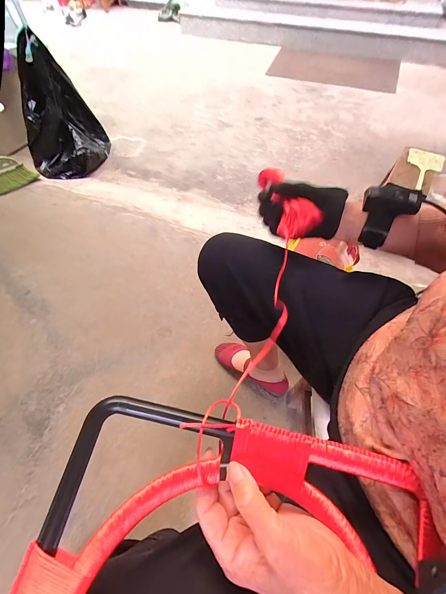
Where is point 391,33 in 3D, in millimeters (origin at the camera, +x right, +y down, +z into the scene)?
(715, -1116, 1101)

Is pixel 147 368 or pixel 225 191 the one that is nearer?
pixel 147 368

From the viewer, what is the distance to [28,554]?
0.197 metres

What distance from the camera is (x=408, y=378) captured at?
0.231m

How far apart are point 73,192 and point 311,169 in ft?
3.967

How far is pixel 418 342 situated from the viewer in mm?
233

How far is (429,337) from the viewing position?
223 millimetres

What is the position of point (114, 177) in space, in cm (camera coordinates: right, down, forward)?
(-60.0, -66.1, 143.5)

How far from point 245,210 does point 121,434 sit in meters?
1.056

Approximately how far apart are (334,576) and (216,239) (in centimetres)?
45.6

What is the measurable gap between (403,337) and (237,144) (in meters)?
1.648

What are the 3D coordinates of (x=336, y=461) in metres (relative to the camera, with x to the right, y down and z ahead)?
(0.106, 0.154, 0.243)

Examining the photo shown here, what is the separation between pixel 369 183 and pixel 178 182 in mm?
977

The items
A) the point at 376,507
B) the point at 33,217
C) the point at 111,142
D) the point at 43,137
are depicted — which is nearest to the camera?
the point at 376,507

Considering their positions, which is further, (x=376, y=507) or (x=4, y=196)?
(x=4, y=196)

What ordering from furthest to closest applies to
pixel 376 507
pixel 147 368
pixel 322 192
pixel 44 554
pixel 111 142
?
pixel 111 142 > pixel 147 368 > pixel 322 192 > pixel 376 507 > pixel 44 554

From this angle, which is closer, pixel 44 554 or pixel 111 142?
pixel 44 554

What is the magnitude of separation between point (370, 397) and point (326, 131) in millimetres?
1600

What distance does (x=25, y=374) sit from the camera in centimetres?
80.8

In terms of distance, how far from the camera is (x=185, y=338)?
2.896ft

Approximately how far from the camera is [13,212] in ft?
4.115

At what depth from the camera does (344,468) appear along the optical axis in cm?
24.2

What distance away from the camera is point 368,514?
10.38 inches
